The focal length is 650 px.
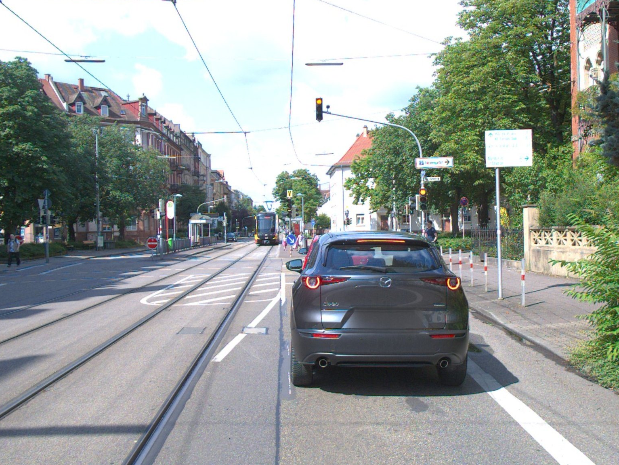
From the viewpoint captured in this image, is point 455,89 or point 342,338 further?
point 455,89

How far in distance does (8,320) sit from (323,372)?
28.7 ft

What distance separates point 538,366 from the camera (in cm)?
760

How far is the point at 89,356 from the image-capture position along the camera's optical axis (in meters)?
8.40

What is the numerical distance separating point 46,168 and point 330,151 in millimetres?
25194

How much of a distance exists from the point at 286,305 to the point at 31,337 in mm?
5281

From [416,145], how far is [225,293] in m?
29.4

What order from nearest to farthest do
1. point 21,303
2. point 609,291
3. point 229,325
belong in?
point 609,291 → point 229,325 → point 21,303

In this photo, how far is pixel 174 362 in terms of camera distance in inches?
307

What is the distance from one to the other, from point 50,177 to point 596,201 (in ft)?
127

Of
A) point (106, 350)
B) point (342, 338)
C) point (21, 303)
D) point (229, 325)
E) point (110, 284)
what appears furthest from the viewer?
point (110, 284)

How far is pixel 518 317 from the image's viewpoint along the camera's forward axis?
1160 centimetres

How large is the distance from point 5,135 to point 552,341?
142 feet

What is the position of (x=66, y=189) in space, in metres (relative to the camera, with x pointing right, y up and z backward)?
(-17.28, 2.89, -47.35)

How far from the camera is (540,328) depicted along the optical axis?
1047cm

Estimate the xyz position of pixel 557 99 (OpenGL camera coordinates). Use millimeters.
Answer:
(13453, 6876, -34745)

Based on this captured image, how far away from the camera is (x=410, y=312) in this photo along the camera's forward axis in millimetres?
6056

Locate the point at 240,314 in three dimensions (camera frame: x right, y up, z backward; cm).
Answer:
(-128, -145, -1216)

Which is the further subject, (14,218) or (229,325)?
(14,218)

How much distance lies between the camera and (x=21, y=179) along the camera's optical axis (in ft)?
157

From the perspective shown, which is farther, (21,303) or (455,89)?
(455,89)

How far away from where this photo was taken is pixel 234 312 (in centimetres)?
1236

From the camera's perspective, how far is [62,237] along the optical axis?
68833 millimetres
